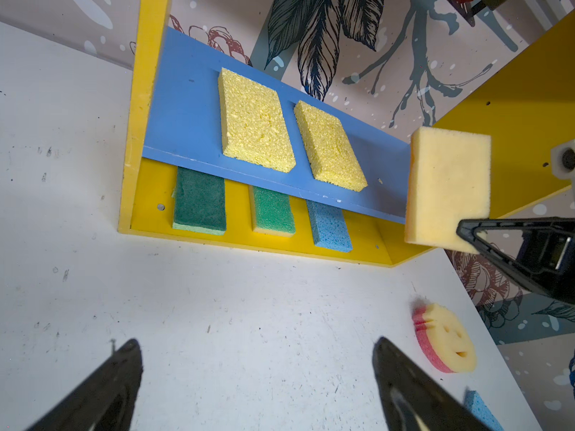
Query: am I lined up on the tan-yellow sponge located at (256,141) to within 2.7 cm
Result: No
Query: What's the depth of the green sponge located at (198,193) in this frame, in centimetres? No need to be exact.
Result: 34 cm
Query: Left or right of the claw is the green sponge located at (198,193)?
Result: Left
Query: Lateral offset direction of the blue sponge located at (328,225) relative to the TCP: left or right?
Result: Right
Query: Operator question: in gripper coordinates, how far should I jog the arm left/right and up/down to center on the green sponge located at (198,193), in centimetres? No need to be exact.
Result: 8 cm left / 4 cm down
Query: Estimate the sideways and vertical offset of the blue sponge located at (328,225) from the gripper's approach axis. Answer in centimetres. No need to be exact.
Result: 13 cm right / 13 cm down
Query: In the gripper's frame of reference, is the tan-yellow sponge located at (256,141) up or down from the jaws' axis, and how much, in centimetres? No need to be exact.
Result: 4 cm up
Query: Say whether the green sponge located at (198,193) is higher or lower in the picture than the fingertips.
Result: Higher
